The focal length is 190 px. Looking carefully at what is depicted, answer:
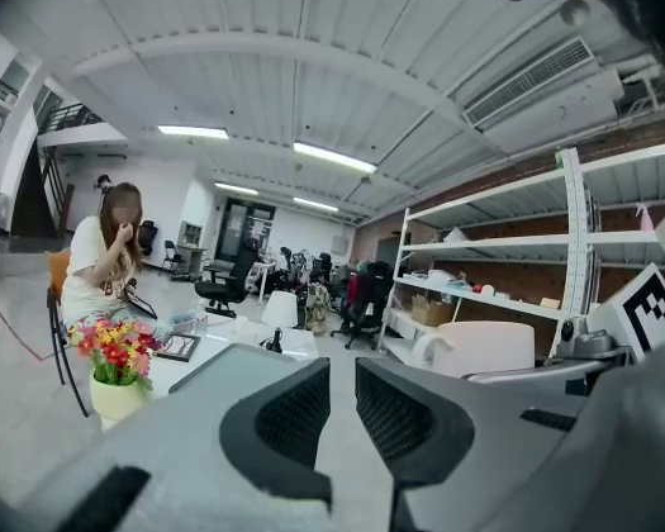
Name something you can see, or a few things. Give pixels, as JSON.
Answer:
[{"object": "seated person", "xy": [107, 260]}]

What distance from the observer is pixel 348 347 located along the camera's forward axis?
2.325 m

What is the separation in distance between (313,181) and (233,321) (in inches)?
159.59

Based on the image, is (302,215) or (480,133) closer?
(480,133)

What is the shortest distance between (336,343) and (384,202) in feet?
12.757

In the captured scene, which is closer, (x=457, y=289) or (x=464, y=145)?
(x=457, y=289)

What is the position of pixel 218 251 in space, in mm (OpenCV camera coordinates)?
(-3466, -445, 5384)

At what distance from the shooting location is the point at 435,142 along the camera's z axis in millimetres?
2121

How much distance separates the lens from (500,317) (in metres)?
1.477

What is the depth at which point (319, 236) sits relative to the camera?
18.190 feet

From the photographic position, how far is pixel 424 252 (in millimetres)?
2338

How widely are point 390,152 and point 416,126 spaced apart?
77.3cm

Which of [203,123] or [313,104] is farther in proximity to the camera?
[203,123]

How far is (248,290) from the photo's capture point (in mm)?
3885

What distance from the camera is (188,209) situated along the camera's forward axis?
13.329ft

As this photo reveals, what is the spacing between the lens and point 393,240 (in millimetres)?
3279

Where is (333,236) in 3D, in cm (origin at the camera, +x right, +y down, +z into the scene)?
(3.4, -87.4, 556.2)

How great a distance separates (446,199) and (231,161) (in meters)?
4.608
